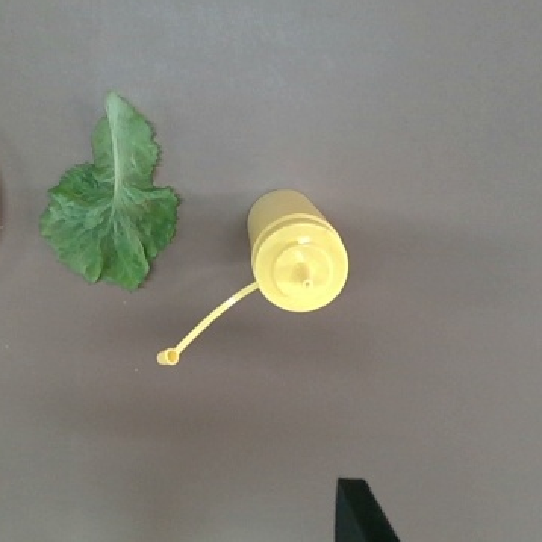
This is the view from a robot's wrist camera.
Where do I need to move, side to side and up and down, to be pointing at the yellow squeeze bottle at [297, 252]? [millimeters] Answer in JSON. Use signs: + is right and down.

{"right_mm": 69, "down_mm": -53}

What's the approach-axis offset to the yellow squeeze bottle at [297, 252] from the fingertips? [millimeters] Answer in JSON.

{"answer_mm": 215}

